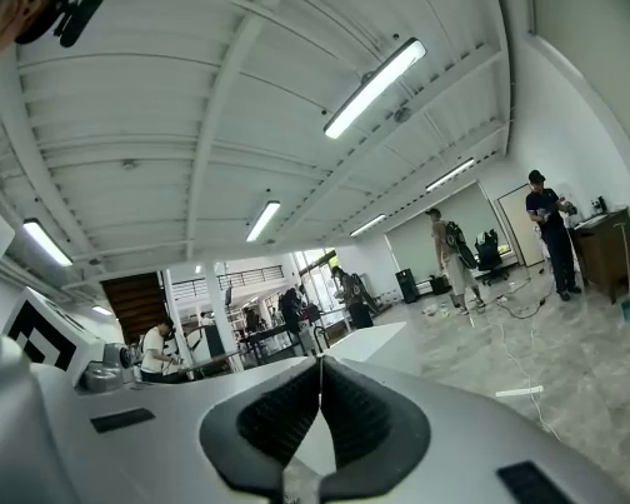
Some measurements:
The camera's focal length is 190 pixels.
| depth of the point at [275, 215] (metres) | 3.6 |
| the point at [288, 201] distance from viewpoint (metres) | 3.3 |
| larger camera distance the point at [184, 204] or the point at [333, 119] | point at [184, 204] |
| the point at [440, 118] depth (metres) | 2.3 |
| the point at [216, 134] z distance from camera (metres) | 1.7 |
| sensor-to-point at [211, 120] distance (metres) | 1.3 |
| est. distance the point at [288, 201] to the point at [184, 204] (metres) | 1.7 |
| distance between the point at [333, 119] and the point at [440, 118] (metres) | 2.0 |
